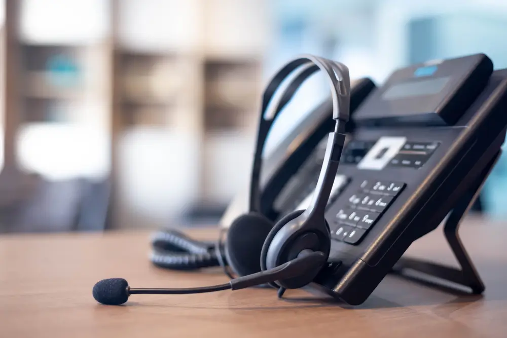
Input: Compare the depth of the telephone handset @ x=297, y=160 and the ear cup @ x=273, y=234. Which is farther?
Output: the telephone handset
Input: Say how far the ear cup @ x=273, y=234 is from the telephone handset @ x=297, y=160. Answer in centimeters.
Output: 22.4 cm
